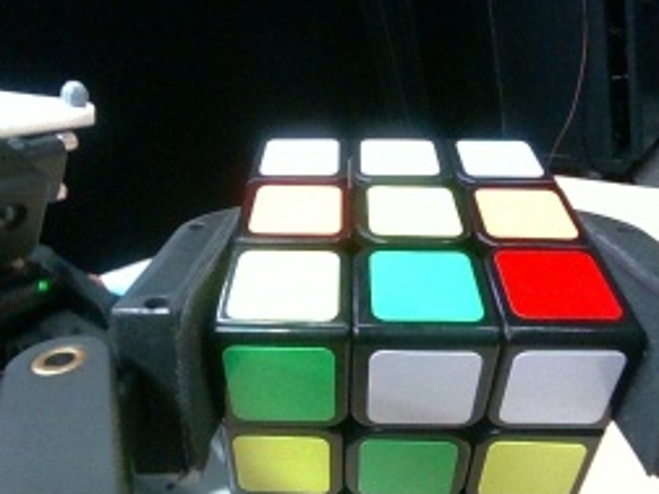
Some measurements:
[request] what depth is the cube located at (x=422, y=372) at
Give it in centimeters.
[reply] 7.7 cm, roughly.
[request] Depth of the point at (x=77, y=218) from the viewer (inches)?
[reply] It's about 41.0 in away.
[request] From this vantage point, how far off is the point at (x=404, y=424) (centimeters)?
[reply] It's roughly 8.2 cm from the lens.
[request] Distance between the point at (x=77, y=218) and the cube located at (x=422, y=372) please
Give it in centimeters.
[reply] Around 107.6 cm, point to point.
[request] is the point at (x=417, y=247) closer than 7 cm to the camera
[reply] No.
